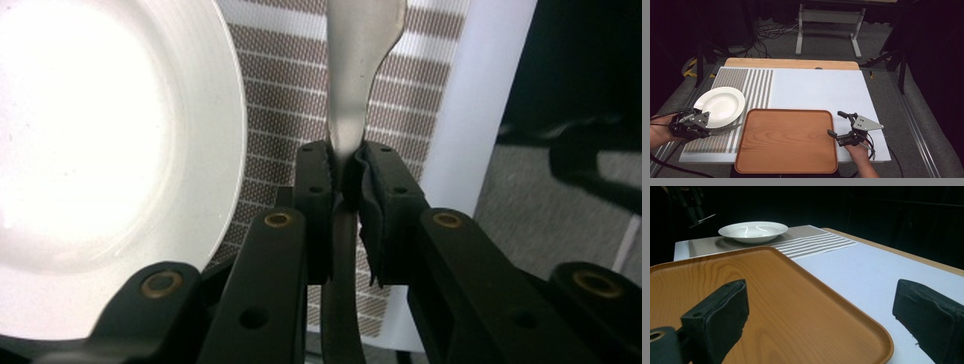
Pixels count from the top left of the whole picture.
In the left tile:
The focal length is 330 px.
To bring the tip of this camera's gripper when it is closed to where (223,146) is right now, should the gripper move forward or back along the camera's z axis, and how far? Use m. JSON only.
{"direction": "forward", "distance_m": 0.033}

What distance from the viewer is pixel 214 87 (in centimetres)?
14.1

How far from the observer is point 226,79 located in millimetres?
138

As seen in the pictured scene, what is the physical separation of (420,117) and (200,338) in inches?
5.62

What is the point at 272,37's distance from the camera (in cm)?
16.4

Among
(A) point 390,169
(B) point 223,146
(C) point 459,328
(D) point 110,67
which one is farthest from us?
(D) point 110,67

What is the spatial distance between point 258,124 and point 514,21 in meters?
0.13

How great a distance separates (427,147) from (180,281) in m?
0.14

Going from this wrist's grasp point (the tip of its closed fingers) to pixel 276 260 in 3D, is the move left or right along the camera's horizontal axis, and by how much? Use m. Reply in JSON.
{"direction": "left", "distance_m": 0.018}

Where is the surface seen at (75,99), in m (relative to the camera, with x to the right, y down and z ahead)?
(-0.129, -0.043, 0.170)

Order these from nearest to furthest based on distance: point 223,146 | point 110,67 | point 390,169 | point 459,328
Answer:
point 459,328 → point 390,169 → point 223,146 → point 110,67

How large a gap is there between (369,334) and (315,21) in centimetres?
17.4

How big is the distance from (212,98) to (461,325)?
0.418 feet

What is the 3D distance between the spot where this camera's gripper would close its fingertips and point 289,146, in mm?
70

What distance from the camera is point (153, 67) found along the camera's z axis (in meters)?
0.16

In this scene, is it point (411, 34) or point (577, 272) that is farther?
point (411, 34)

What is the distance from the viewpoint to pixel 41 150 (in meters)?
0.18

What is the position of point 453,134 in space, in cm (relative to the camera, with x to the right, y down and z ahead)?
(6.7, -2.4, 16.7)

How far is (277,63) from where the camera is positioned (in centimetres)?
16.6

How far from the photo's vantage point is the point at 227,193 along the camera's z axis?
0.14 m

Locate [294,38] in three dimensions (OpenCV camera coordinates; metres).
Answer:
(-0.013, -0.071, 0.163)

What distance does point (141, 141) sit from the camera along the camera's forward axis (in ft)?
0.56

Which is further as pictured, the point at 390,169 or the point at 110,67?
the point at 110,67

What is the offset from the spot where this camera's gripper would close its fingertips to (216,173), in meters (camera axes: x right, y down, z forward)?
(-0.057, -0.006, 0.037)

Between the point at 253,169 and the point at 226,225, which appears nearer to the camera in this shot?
the point at 226,225

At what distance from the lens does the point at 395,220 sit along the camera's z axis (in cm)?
7.9
